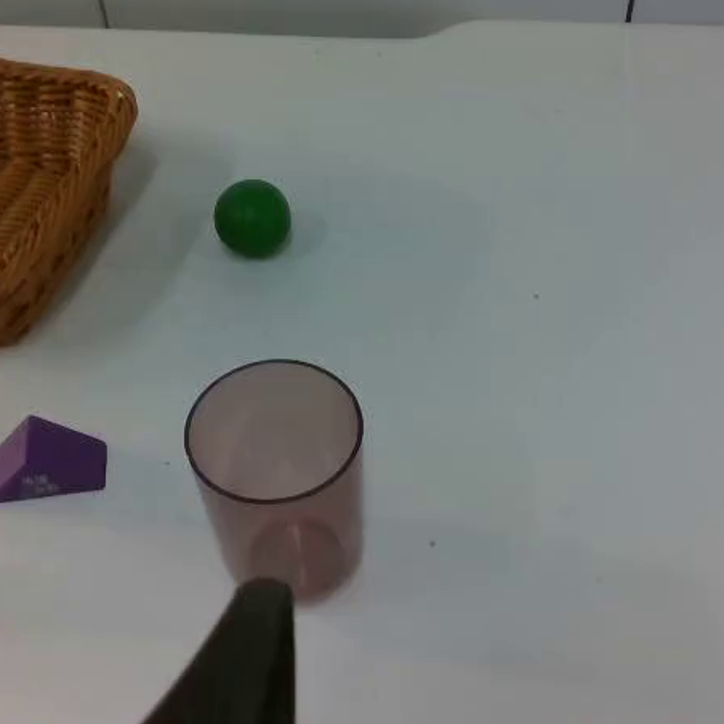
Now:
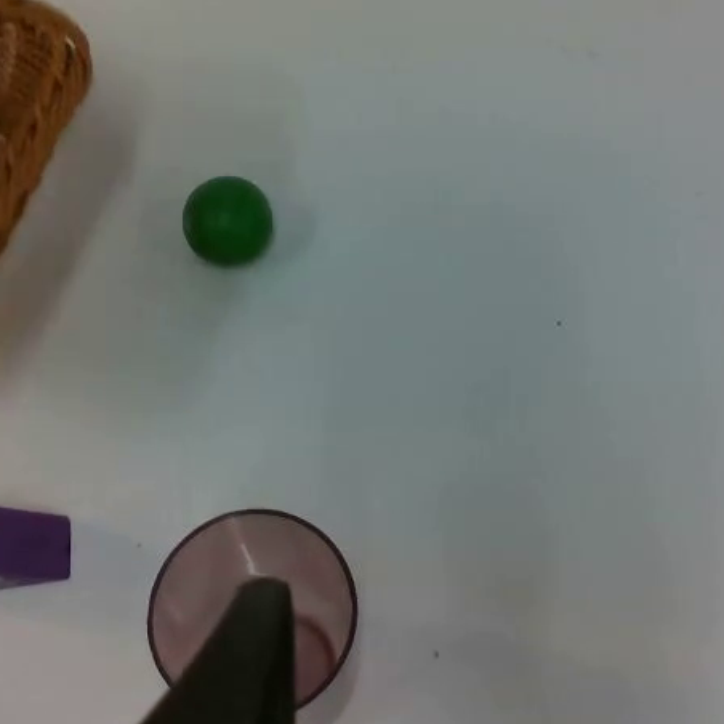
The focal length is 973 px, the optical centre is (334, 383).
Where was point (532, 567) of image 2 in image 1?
[520, 481]
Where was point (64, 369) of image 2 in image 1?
[106, 334]
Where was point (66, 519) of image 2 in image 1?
[103, 444]
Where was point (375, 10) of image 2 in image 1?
[378, 84]
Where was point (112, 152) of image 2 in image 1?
[154, 180]
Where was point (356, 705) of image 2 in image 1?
[362, 588]
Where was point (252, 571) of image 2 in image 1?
[272, 443]
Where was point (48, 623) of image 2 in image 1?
[83, 526]
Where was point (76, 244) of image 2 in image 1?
[119, 244]
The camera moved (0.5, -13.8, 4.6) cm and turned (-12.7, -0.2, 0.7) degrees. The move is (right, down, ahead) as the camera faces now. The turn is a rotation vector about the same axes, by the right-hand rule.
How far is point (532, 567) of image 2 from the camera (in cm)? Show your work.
Same point in image 1: (520, 481)
Lens distortion: small
Corrected for the turn = (520, 481) rotated by (12.7, 0.2, -0.7) degrees = (524, 262)
Disparity in y = 262 - 567 = -305 px
Pixels from centre = 262 - 383 = -121 px
Depth = (focal length · move down - pixels from centre · move ahead) / disparity = (973 · (-13.8) - (-121) · 4.6) / (-305) = (-13427.4 - (-556.6)) / (-305) = -12870.8 / (-305) = 42.2 cm
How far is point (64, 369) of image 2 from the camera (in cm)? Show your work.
Same point in image 1: (106, 334)
Lens distortion: small
Corrected for the turn = (106, 334) rotated by (12.7, 0.2, -0.7) degrees = (99, 115)
Disparity in y = 115 - 369 = -254 px
Pixels from centre = 115 - 383 = -268 px
Depth = (focal length · move down - pixels from centre · move ahead) / disparity = (973 · (-13.8) - (-268) · 4.6) / (-254) = (-13427.4 - (-1232.8)) / (-254) = -12194.6 / (-254) = 48.0 cm
